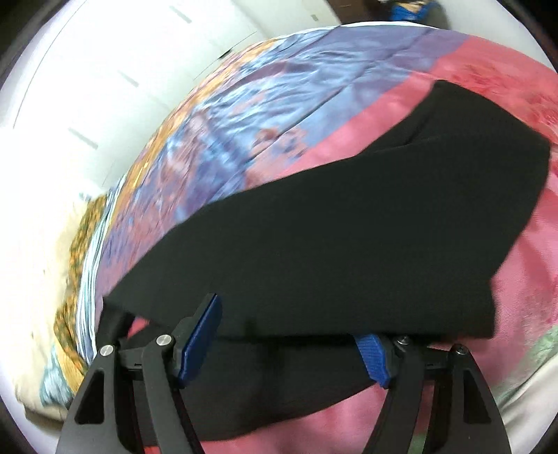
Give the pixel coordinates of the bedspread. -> (244, 115)
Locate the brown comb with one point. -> Not found.
